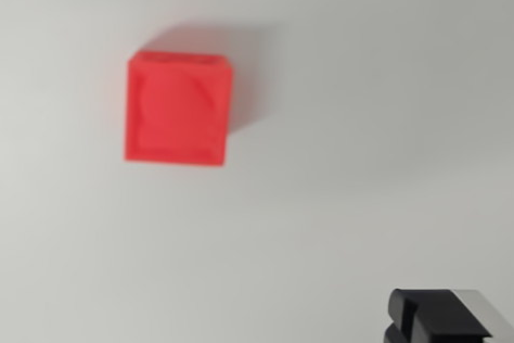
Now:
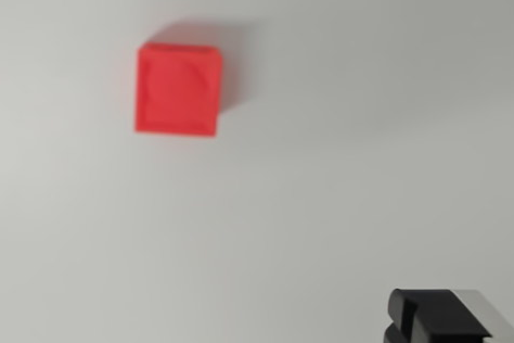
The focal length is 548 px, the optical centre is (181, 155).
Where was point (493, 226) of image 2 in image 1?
out of view
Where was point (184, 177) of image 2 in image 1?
[186, 208]
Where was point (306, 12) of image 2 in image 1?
[331, 14]
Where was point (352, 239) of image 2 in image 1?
[383, 280]
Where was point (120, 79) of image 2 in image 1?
[109, 94]
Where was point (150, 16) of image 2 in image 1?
[144, 19]
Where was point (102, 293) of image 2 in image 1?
[89, 342]
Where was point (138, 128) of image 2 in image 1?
[129, 156]
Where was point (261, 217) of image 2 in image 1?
[276, 255]
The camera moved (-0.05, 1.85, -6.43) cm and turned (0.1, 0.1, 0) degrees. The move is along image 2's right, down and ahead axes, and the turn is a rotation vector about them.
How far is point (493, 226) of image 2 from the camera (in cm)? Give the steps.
Match in image 1: out of view, so can't triangulate
Depth by eye: about 43.5 cm
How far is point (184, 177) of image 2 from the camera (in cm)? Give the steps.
Match in image 1: (186, 208)
Lens distortion: small
Corrected for the turn = (186, 208) rotated by (-0.1, -0.1, 0) degrees = (185, 209)
Shift in y = 209 - 177 = 32 px
Pixels from centre = 209 - 155 = 54 px
Depth = (focal length * move down - pixels from centre * move ahead) / shift = (548 * 1.85 - 54 * (-6.43)) / 32 = (1013.8 - (-347.22)) / 32 = 1361.02 / 32 = 42.5 cm
